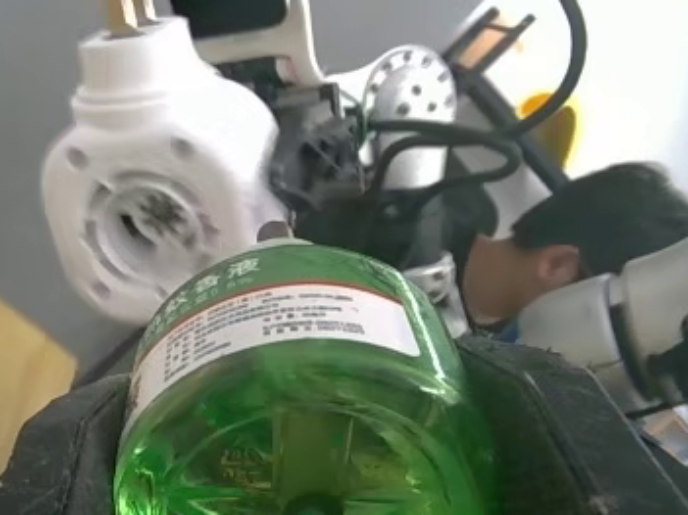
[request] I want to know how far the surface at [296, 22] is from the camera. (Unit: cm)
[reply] 27 centimeters.
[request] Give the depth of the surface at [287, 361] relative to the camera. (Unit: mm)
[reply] 81 millimeters.
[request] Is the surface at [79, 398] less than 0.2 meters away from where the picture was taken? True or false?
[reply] True.
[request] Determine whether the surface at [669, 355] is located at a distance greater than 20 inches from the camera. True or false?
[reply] False.
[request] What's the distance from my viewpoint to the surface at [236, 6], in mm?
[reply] 262 millimeters.
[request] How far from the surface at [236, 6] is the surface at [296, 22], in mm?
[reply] 21 millimeters.
